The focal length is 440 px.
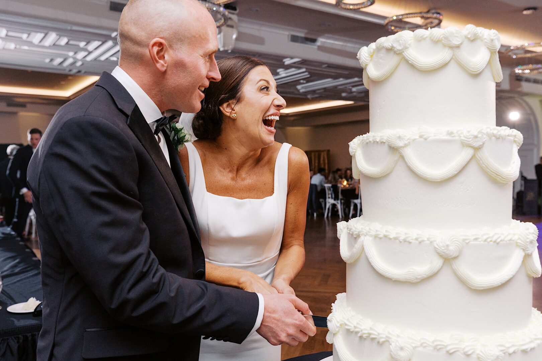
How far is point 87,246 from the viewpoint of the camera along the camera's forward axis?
0.99m

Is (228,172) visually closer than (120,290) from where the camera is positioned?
No

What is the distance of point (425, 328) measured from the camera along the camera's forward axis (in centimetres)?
123

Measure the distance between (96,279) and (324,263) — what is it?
578cm

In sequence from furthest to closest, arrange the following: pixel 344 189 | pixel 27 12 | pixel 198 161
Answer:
pixel 344 189, pixel 27 12, pixel 198 161

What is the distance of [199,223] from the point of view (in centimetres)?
179

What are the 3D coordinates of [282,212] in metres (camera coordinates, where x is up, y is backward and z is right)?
(-0.14, -1.92, 0.05)

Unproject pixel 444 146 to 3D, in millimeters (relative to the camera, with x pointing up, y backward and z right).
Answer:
(95, -1229, 482)

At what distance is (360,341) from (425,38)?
35.6 inches

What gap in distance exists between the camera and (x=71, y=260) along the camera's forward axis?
104 centimetres

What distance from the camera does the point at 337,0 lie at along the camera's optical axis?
624 centimetres

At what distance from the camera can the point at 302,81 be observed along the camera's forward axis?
11.7 meters

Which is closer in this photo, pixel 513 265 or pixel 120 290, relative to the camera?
pixel 120 290

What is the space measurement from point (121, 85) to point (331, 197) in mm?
12763

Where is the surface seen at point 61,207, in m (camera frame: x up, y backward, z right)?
(-0.06, -0.99, -0.47)

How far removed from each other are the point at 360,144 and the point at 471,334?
63 cm

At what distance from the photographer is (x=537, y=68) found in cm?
996

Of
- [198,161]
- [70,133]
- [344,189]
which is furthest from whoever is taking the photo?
[344,189]

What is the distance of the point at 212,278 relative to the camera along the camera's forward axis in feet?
5.61

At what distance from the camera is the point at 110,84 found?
1175 millimetres

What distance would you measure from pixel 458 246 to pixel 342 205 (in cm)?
1244

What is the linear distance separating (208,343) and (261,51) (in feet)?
26.2

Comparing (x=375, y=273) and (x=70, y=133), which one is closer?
(x=70, y=133)
